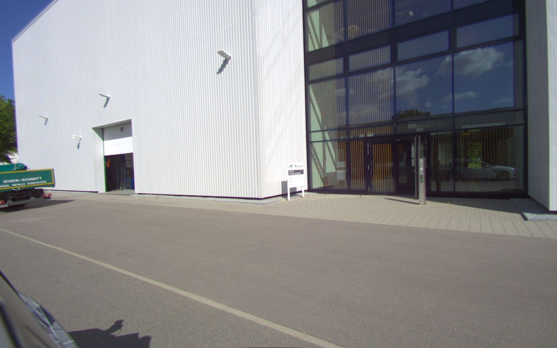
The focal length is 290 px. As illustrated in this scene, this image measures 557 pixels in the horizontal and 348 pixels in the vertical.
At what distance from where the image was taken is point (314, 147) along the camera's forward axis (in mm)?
15250

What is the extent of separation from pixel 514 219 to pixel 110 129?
846 inches

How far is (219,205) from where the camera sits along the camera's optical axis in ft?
36.4

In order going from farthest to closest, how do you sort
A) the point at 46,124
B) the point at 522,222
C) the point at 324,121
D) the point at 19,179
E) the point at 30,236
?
the point at 46,124 → the point at 324,121 → the point at 19,179 → the point at 30,236 → the point at 522,222

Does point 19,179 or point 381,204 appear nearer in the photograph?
point 381,204

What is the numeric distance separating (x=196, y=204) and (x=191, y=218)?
3.09 m

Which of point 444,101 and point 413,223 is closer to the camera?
point 413,223

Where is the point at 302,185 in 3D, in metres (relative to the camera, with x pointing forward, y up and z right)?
(12.51, -0.52, 1.23)

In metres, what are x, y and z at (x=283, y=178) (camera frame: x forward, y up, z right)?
(12.85, -0.24, 0.42)

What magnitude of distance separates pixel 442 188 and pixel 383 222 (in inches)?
232

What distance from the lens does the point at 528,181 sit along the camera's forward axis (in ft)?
32.4

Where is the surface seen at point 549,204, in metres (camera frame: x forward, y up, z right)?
(7.25, -0.77, 6.90)

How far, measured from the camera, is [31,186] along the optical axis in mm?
12977

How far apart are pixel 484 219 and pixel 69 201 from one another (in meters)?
18.9

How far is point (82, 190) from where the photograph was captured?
20832mm

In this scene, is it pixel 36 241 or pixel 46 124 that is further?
pixel 46 124

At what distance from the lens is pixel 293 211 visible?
29.5ft

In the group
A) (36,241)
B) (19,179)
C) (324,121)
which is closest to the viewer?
(36,241)

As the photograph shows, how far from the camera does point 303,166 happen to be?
1256 centimetres

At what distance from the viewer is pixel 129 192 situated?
65.9 ft

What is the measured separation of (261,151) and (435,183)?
6.98 m

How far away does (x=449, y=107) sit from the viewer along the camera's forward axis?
11.0 m

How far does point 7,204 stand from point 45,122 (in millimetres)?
15513
